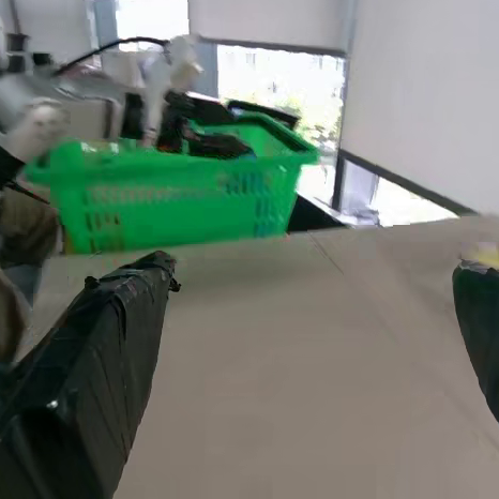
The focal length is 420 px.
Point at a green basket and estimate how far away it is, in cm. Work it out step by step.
Pixel: (124, 196)
Opposite edges: (53, 201), (300, 170)
Span in the image = sqrt((300 - 53)^2 + (201 - 170)^2) = 249 px
Real span: about 37.1 cm
Distance = focal length * real span / span in the image = 420 * 37.1 / 249 = 62.6 cm
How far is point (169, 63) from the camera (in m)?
0.393
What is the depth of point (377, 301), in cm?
48.6
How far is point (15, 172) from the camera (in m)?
0.392
